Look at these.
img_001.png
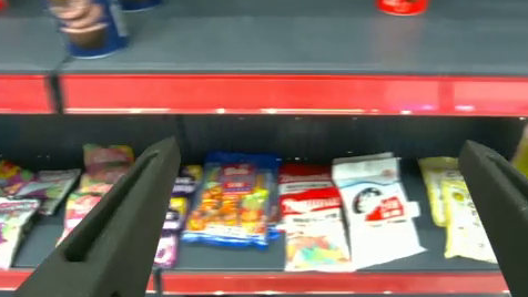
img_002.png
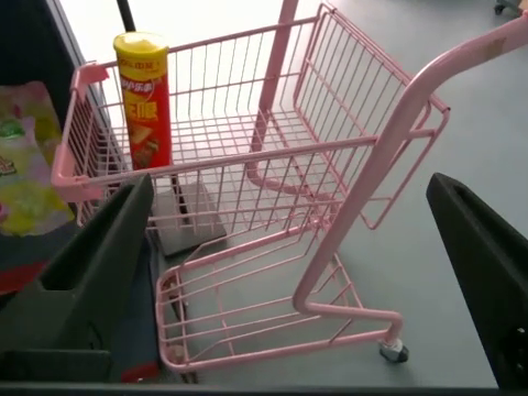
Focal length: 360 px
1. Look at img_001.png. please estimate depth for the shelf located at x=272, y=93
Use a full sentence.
The camera is separated from the shelf located at x=272, y=93 by 38.0 cm.
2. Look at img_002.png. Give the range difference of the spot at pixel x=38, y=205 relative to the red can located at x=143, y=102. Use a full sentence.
The difference in camera distance, the spot at pixel x=38, y=205 minus the red can located at x=143, y=102, is 10.6 cm.
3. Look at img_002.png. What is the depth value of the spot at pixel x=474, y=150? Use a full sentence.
From where the picture was taken, the spot at pixel x=474, y=150 is about 160.9 cm away.
